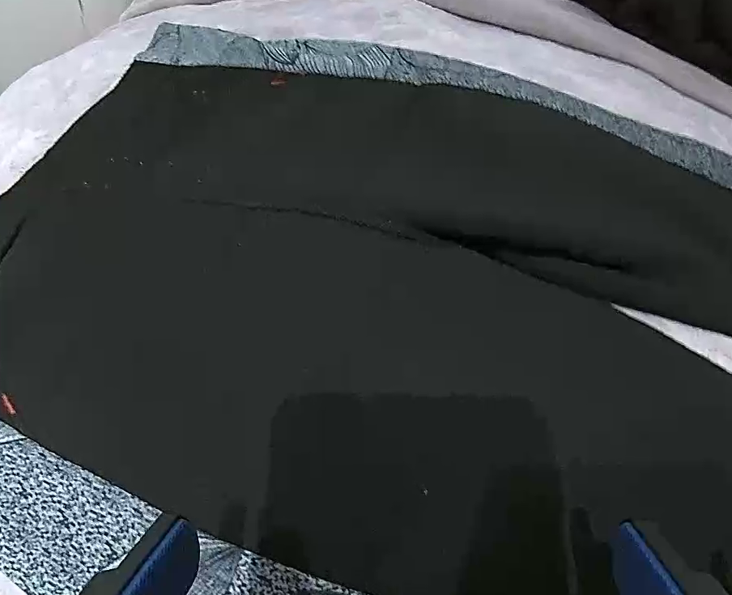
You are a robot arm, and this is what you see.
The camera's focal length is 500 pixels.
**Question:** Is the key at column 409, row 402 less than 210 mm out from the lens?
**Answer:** can't see any key

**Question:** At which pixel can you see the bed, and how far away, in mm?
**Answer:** column 319, row 1, 439 mm

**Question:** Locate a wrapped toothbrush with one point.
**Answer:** not in the image

